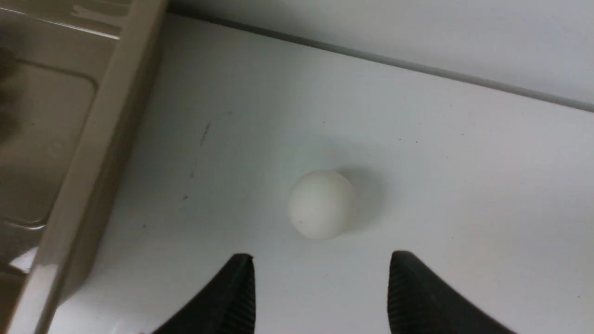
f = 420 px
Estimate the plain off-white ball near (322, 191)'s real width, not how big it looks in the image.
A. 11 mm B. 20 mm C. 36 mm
C
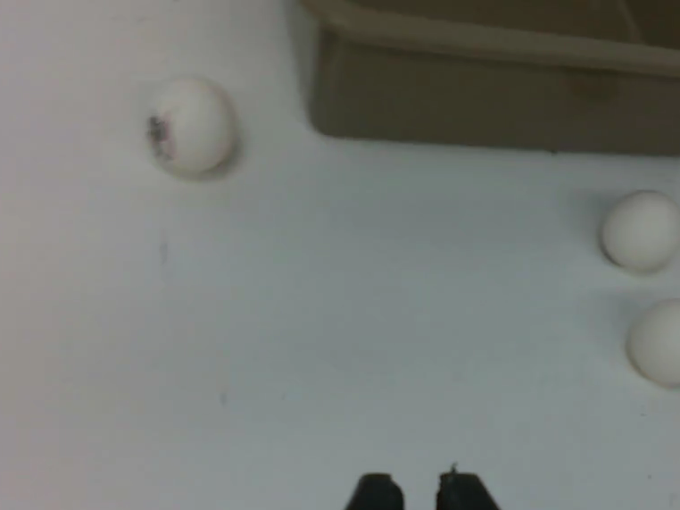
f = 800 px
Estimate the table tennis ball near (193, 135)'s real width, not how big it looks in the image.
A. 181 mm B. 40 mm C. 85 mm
B
